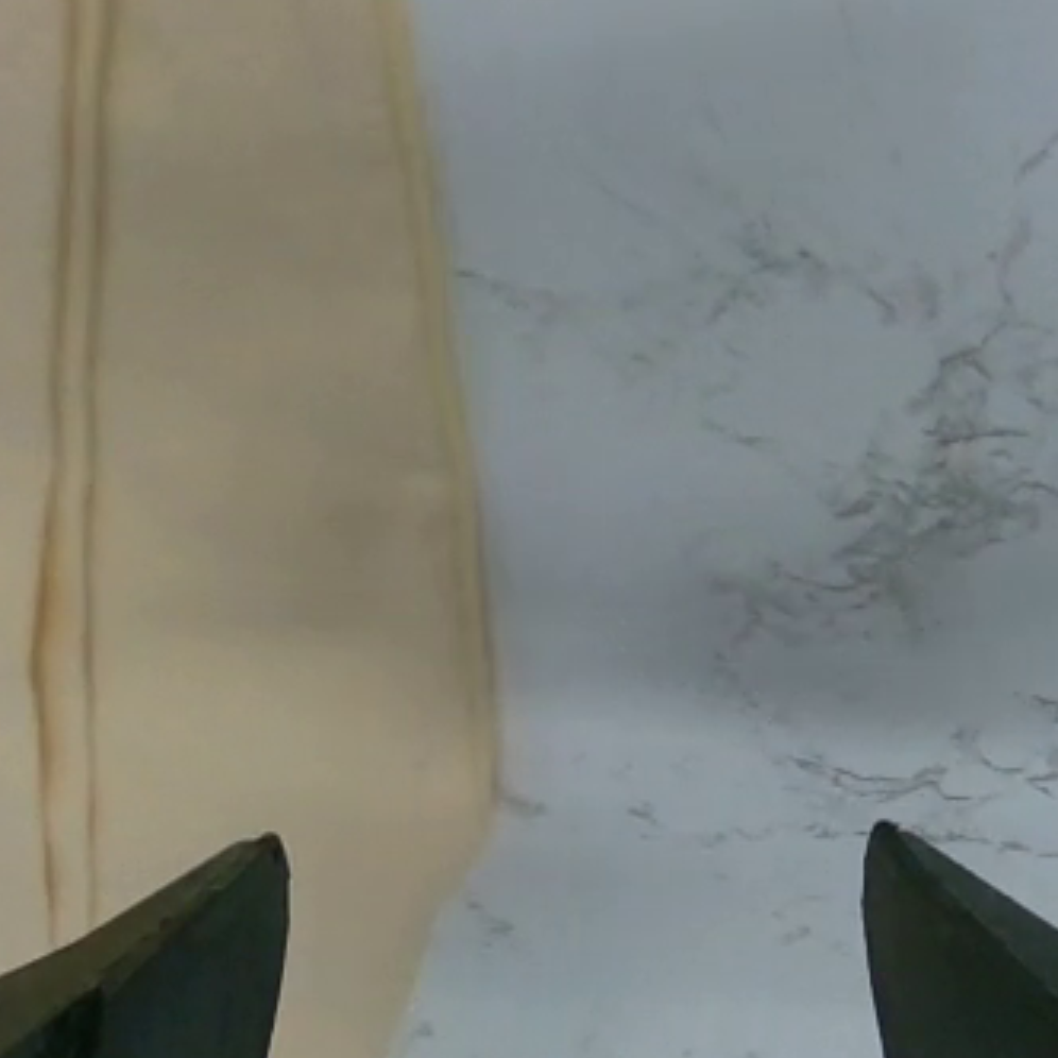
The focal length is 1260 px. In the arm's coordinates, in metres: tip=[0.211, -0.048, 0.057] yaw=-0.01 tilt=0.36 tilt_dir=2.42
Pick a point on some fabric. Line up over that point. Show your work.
Fabric: pixel (11, 498)
Where the gripper would land: (654, 656)
Error right in the image ≈ -0.101 m
Error up in the image ≈ 0.015 m
Image right, in the arm's axes = (cos(yaw), sin(yaw)) = (cos(-0.01), sin(-0.01)) = (1.000, -0.010)
Image up, in the arm's axes = (-sin(yaw), cos(yaw)) = (0.010, 1.000)
Move = error right × image right + error up × image up = -0.101 × (1.000, -0.010) + 0.015 × (0.010, 1.000) = (-0.101, 0.016) m
New position = tip + move = (0.211, -0.048) + (-0.101, 0.016) = (0.110, -0.032) m
Distance to move = √((-0.101)² + 0.016²) = 0.102 m
Lined up before the move (within 0.02 m)? 0.102 ≥ 0.02, so no
